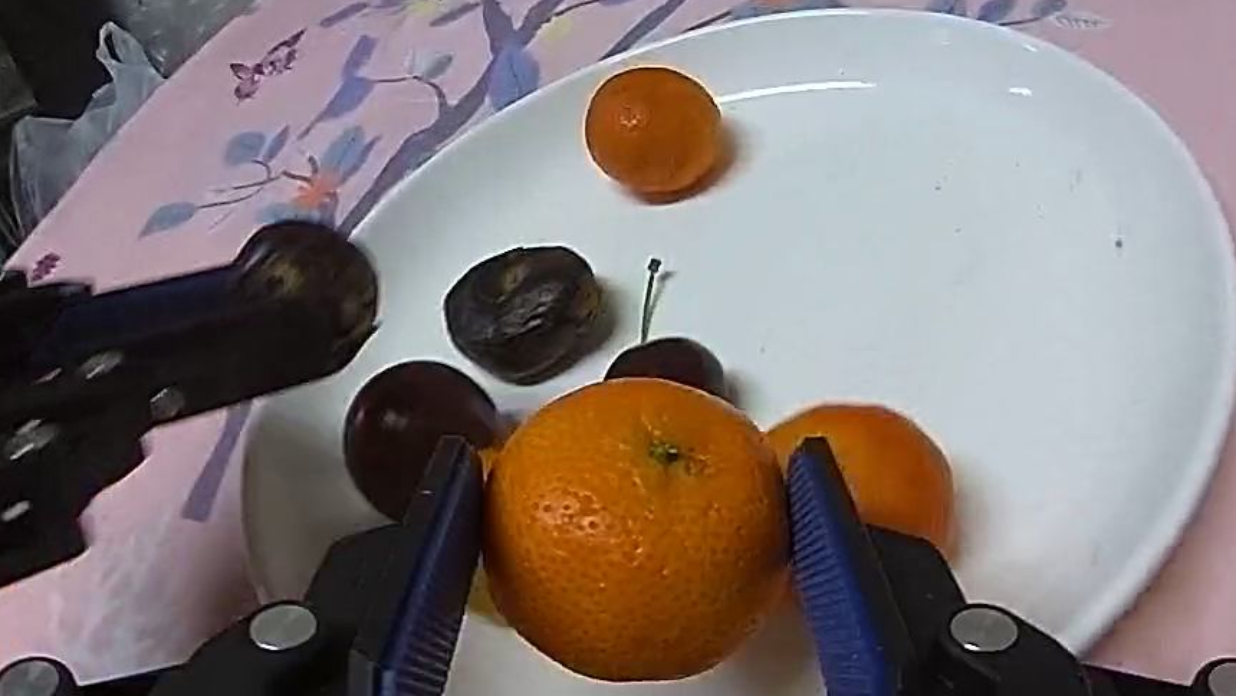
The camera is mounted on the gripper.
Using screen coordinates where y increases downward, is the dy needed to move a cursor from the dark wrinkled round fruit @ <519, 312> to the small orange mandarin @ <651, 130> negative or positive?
Negative
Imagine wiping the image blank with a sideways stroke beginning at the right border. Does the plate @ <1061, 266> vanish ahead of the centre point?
Yes
